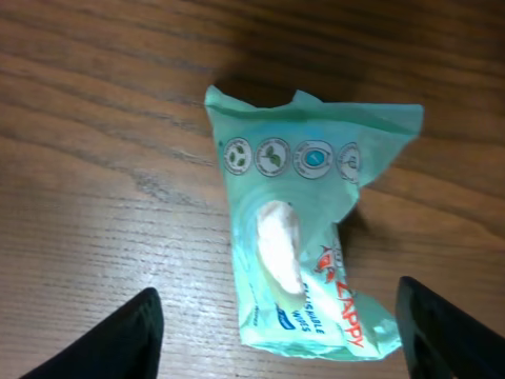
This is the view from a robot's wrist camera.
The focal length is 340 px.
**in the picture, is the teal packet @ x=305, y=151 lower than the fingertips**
No.

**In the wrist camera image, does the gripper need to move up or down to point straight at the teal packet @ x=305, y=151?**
Up.

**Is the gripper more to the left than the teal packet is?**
Yes.

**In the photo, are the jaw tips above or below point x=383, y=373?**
Above.

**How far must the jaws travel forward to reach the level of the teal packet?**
0.039 metres.

